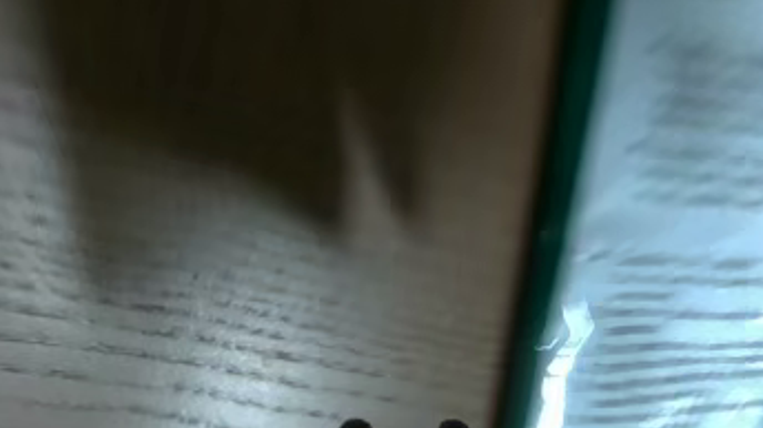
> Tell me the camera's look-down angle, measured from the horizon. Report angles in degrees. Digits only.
65
